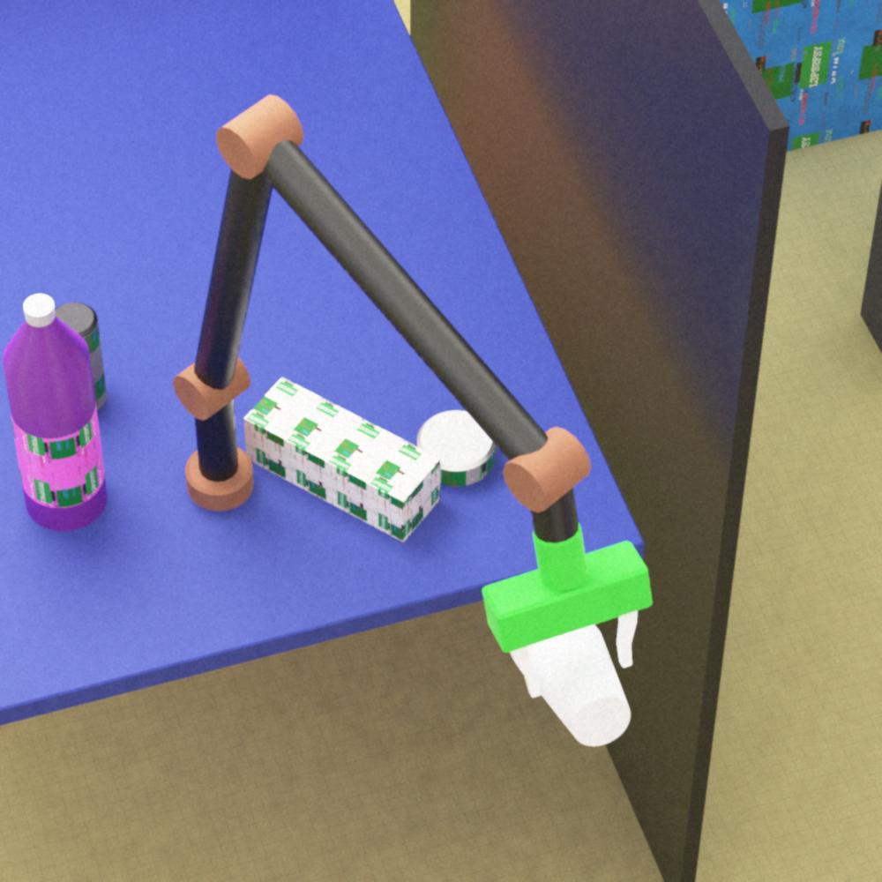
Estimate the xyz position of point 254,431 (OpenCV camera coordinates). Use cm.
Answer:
(-20.0, -1.0, 335.5)

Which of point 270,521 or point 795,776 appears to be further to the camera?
point 795,776

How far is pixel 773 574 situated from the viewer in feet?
14.057

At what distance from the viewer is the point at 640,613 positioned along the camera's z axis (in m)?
3.762

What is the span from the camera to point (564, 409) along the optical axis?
3.450 meters

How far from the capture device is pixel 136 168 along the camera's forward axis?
3.684 metres

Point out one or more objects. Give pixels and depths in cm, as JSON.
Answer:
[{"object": "cup", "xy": [581, 685], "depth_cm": 297.8}, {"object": "box", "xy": [342, 459], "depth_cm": 331.3}]

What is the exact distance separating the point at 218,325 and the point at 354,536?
1.107 feet

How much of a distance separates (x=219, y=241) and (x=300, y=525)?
1.457ft

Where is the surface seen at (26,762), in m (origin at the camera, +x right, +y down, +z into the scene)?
(-0.540, 0.419, 4.084)

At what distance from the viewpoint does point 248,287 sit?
306.3 cm

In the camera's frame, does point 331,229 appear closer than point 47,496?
Yes

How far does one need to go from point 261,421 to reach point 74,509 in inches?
8.65

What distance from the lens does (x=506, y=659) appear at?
13.755 ft

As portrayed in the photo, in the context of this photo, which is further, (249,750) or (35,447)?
(249,750)

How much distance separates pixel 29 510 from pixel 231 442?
0.767 feet

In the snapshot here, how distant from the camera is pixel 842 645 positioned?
4.209 metres

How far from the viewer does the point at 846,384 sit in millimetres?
4504
